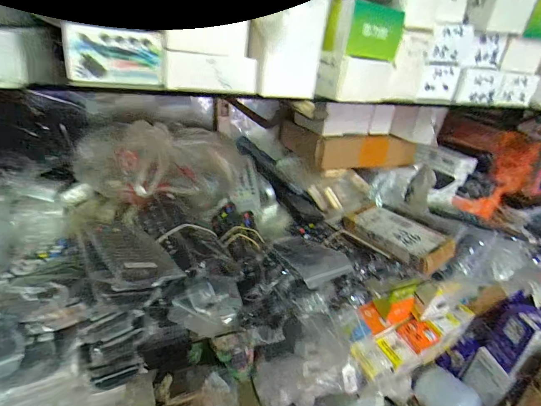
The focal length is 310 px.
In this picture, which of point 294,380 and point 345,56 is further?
point 294,380

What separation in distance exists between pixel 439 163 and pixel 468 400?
27.18 inches

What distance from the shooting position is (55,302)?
0.255 metres

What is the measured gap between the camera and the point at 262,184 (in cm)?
52.1

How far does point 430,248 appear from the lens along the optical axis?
42.4 cm

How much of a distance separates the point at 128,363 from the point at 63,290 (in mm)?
97

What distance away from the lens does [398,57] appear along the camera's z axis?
315 millimetres

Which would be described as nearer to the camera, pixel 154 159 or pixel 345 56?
pixel 345 56

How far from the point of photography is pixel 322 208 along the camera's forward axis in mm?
555

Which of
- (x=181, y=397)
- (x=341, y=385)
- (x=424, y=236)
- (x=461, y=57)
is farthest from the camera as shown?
(x=341, y=385)

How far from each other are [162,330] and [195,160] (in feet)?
0.805

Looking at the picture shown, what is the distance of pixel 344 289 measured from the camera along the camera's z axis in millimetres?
417

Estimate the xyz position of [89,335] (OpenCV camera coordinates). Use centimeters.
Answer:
(-16.1, 11.7, 27.5)

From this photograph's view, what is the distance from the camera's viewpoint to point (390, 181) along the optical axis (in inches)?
23.24

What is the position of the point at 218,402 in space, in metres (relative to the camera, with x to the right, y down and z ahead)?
(-0.090, 0.348, 0.544)

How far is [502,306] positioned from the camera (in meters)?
0.801

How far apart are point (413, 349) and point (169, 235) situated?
0.594 metres

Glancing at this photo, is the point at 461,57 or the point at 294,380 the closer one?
the point at 461,57

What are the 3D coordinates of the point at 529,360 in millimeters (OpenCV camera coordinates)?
(653, 397, 786)

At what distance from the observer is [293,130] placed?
599 millimetres

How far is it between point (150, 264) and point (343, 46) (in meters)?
0.271

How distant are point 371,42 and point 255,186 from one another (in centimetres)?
28.2

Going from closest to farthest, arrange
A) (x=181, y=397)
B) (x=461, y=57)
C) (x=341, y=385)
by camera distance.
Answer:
(x=461, y=57) → (x=181, y=397) → (x=341, y=385)
